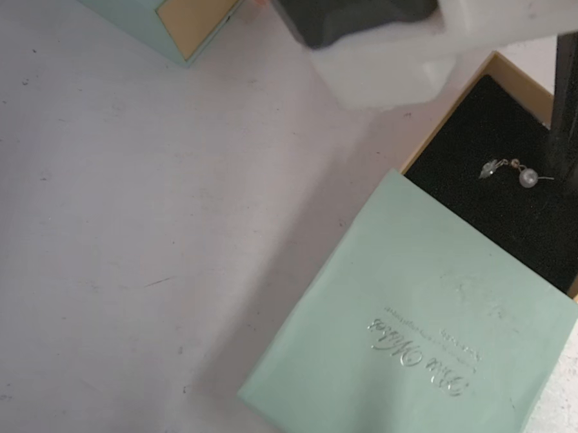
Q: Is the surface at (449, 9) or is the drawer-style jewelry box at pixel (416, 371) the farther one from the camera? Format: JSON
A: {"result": "drawer-style jewelry box at pixel (416, 371)"}
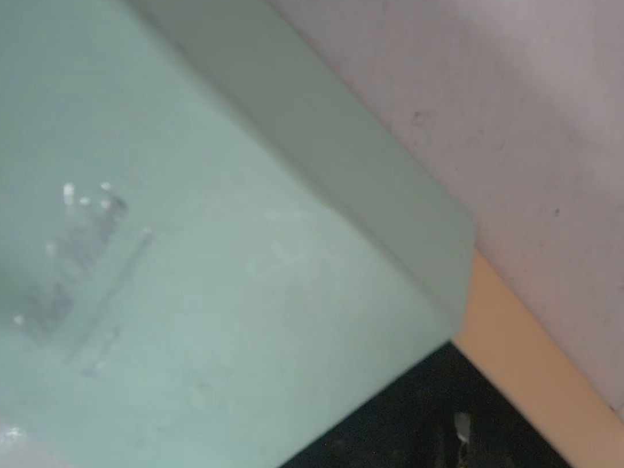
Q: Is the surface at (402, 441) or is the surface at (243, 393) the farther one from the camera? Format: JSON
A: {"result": "surface at (402, 441)"}
